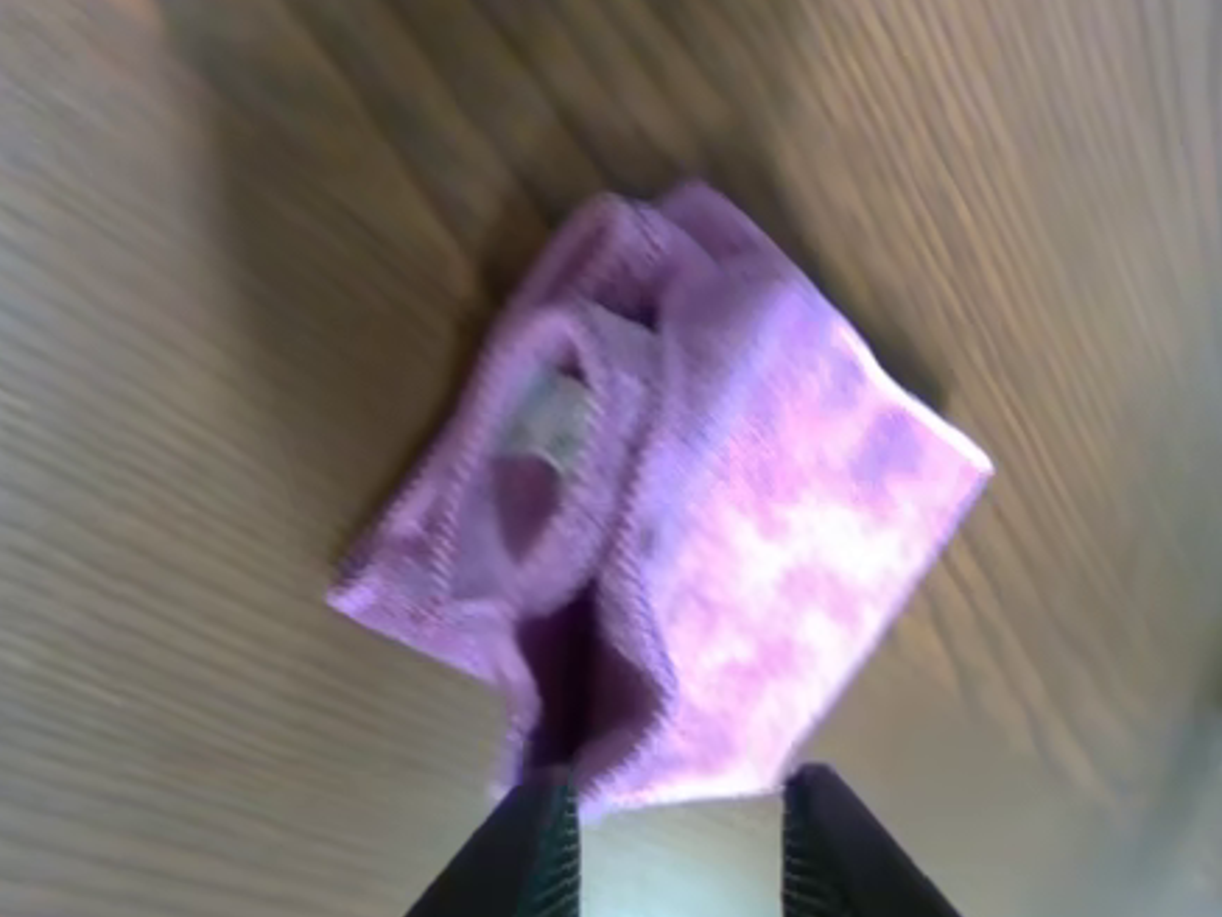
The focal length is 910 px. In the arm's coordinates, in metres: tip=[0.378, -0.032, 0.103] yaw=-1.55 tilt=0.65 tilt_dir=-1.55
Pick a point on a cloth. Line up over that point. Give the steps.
Cloth: pixel (672, 515)
Spot straight below the gripper: (310, 451)
Offset right in the picture ≈ 0.045 m
Offset up in the picture ≈ -0.004 m
Picture right, in the arm's axes = (cos(yaw), sin(yaw)) = (cos(-1.55), sin(-1.55)) = (0.021, -1.000)
Picture up, in the arm's axes = (-sin(yaw), cos(yaw)) = (1.000, 0.021)
Move = offset right × picture right + offset up × picture up = 0.045 × (0.021, -1.000) + (-0.004) × (1.000, 0.021) = (-0.003, -0.045) m
New position = tip + move = (0.378, -0.032) + (-0.003, -0.045) = (0.375, -0.077) m
Distance to move = √((-0.003)² + (-0.045)²) = 0.045 m
Lined up before the move (within 0.02 m)? 0.045 ≥ 0.02, so no
